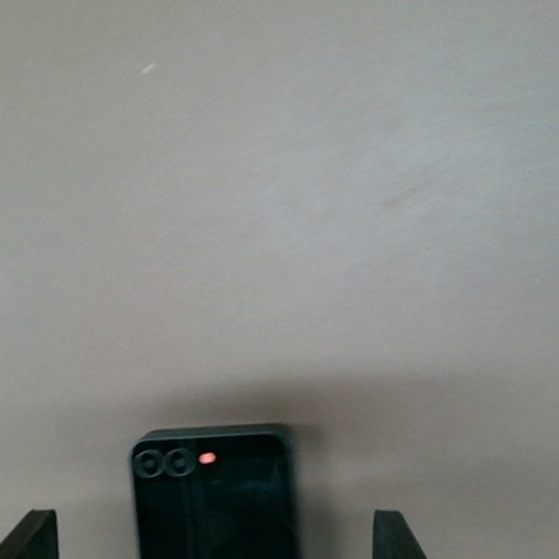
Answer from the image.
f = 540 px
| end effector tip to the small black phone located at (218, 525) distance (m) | 0.055 |
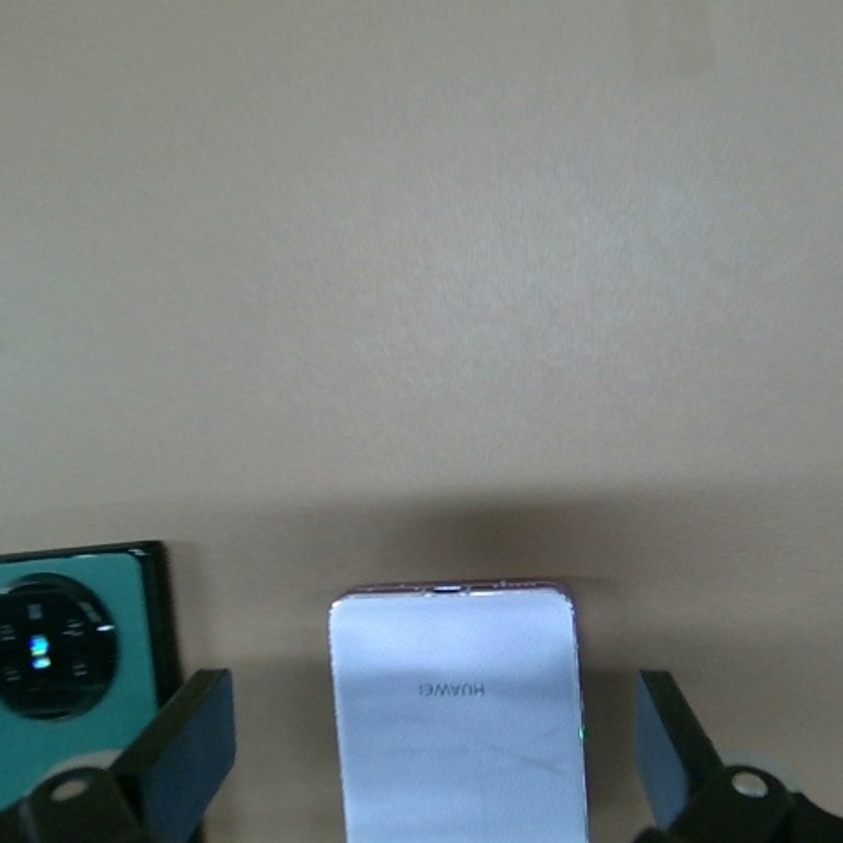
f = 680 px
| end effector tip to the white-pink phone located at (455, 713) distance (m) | 0.029 |
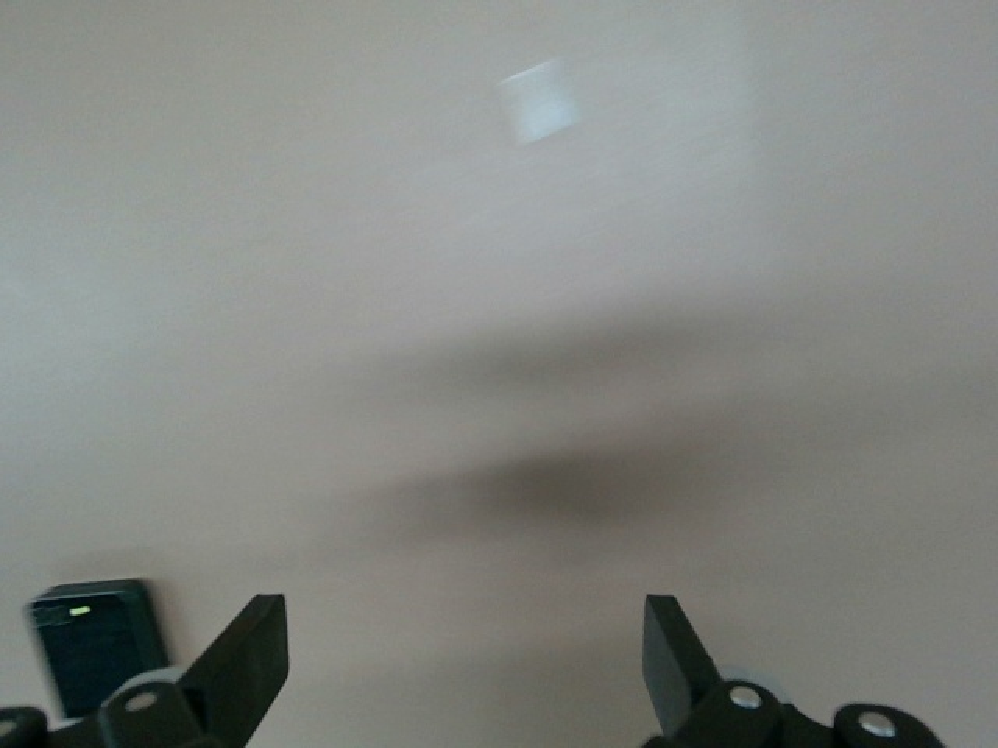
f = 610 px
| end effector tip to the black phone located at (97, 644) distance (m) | 0.323 |
